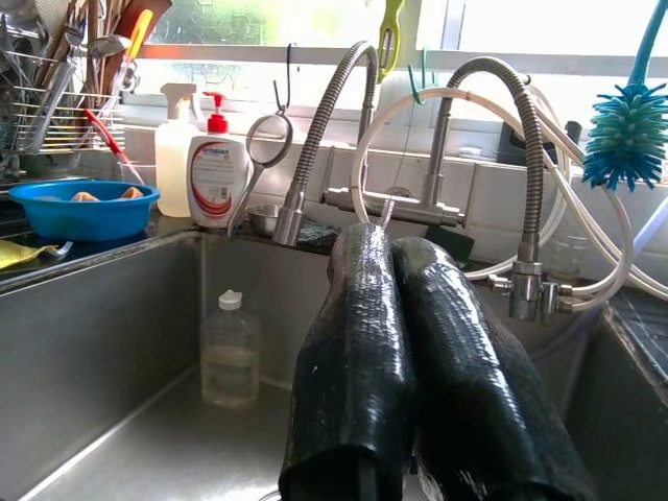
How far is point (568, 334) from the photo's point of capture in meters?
0.460

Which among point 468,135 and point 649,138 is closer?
point 649,138

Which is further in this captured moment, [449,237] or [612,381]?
[449,237]

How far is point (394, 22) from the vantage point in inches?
19.76

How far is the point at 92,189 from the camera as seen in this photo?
1.906ft

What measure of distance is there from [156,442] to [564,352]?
0.490m

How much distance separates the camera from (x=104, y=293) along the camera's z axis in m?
0.462

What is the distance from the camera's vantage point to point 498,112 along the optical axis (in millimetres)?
443

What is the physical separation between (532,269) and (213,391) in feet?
1.437

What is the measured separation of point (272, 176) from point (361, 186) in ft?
0.488

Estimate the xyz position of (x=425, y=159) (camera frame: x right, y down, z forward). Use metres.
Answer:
(0.112, -0.108, 0.524)

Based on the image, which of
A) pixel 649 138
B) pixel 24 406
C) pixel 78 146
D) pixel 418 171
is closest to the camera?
pixel 649 138

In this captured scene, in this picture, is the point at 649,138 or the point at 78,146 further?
the point at 78,146

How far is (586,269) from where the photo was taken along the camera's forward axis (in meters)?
0.468

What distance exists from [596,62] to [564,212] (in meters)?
0.174

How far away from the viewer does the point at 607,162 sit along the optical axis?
1.109ft

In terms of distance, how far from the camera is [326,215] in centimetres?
58.7

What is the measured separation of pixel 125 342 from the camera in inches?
19.79

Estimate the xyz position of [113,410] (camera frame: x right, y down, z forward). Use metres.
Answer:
(-0.271, 0.201, 0.501)

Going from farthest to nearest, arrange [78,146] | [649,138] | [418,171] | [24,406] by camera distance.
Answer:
[78,146], [418,171], [24,406], [649,138]

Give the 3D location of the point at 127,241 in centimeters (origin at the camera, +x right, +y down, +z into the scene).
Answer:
(-25.6, -0.5, 50.7)

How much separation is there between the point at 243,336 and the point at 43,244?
256mm

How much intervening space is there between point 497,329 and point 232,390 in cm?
56.5
